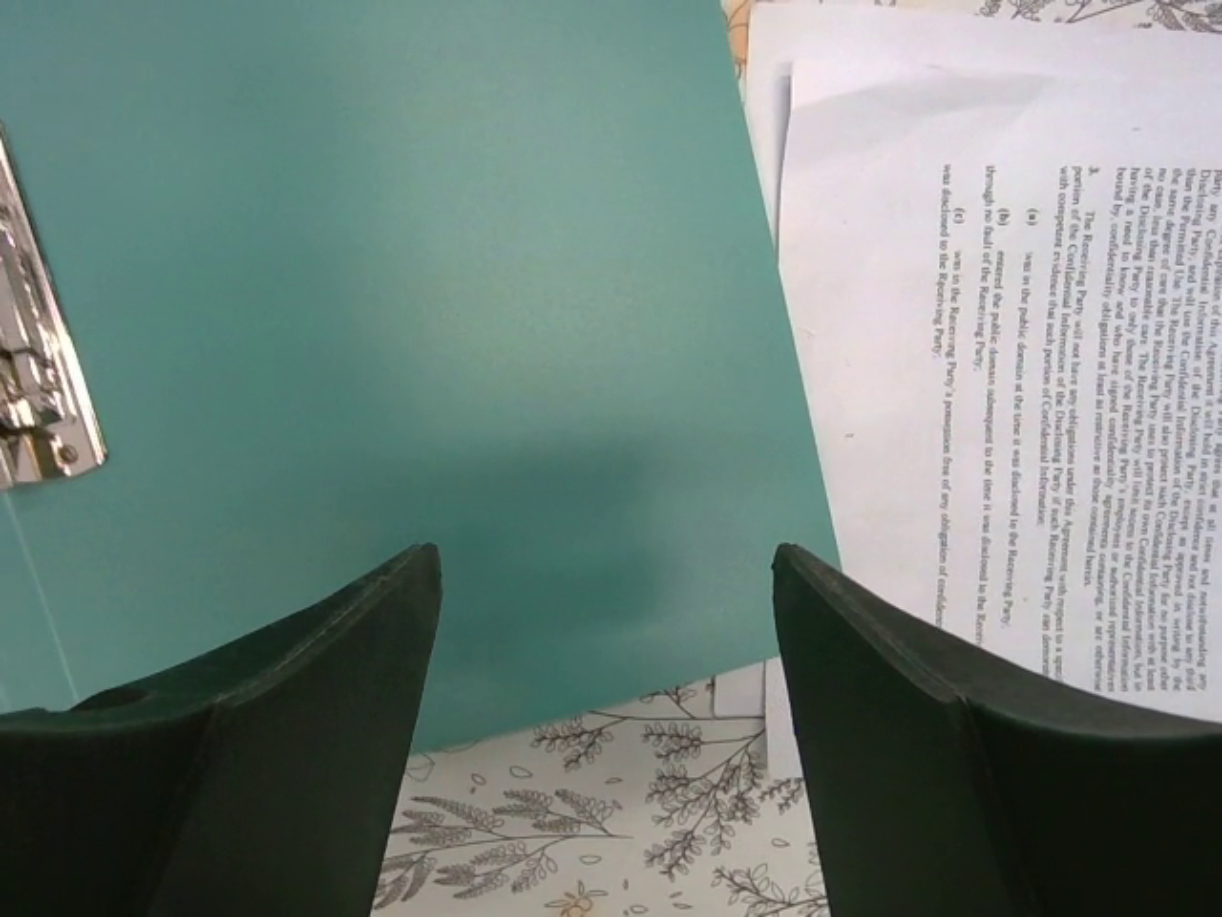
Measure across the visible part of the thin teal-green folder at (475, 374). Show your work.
True size ≈ 20.7 cm
Edge pixels: (86, 374), (799, 374)
Apparent size = 799 − 86 = 713 px
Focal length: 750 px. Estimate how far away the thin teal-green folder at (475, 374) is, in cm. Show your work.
Depth = focal length × true size / apparent size = 750 × 20.7 / 713 = 21.8 cm
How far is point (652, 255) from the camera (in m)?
0.218
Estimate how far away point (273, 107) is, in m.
0.208
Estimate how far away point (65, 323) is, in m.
0.210
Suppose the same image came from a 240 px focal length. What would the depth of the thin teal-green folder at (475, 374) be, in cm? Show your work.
Depth = focal length × true size / apparent size = 240 × 20.7 / 713 = 7.0 cm
